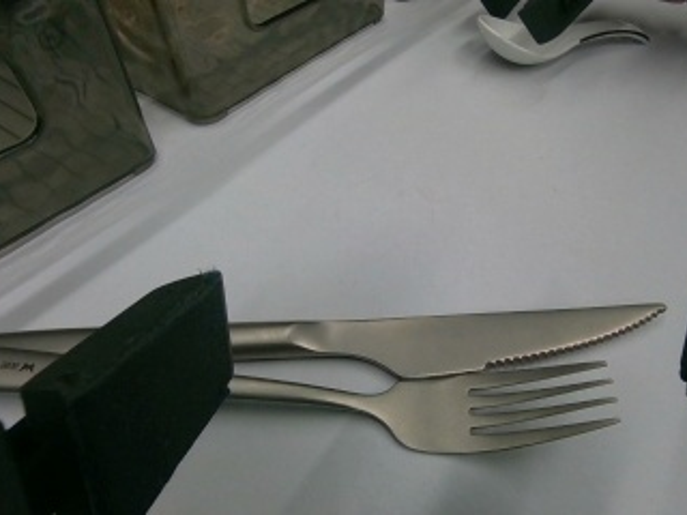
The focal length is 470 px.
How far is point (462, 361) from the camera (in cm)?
14.9
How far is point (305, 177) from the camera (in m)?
0.198
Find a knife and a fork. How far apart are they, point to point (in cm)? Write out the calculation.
Knife: at (454, 344), depth ≈ 15.2 cm
Fork: at (443, 415), depth ≈ 13.8 cm
Gap across the image ≈ 1.9 cm
Depth gap = 15.2 − 13.8 = 1.4 cm
Total distance = √(gap across the image² + depth gap²) = √(1.9² + 1.4²) = 2.4 cm
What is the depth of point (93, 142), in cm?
16.5
